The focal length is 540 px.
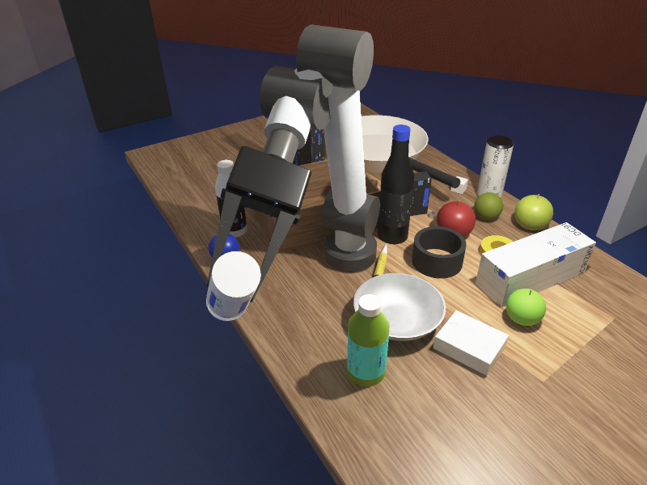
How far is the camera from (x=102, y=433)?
4.690 feet

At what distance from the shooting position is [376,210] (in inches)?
37.50

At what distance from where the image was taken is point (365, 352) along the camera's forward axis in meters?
0.738

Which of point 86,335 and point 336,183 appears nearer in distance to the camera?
point 336,183

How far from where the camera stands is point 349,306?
35.95 inches

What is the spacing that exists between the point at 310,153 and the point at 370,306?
0.503 metres

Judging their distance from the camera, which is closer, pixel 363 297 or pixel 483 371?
pixel 363 297

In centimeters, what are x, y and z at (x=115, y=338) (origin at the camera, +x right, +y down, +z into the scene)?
(-65.6, 30.2, 169.4)

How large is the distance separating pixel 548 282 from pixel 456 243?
171 millimetres

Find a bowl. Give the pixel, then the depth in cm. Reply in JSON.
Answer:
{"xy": [405, 304], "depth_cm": 91.0}

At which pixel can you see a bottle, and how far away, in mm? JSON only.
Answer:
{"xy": [232, 285], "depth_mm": 552}

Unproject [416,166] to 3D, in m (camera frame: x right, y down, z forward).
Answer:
(0.206, -0.168, 1.185)

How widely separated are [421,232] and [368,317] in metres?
0.325

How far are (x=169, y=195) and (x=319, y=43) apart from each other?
2.043 feet

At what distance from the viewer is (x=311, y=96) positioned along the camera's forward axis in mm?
705

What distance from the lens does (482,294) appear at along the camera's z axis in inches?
36.68

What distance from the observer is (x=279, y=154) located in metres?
0.685

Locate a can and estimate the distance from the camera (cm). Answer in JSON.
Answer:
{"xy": [495, 165], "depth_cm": 109.9}

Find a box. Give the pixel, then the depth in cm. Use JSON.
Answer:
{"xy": [471, 342], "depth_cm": 81.1}

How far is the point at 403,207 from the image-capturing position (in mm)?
994

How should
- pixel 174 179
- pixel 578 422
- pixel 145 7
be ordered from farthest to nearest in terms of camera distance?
pixel 145 7 → pixel 174 179 → pixel 578 422
